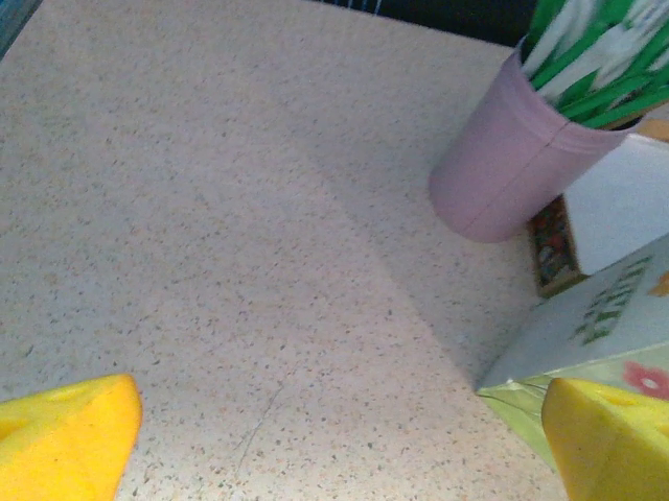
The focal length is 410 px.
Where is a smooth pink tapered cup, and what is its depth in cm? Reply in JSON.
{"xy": [516, 156], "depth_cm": 29.9}
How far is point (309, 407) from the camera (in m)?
0.300
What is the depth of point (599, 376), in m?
0.214
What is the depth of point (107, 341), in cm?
29.5
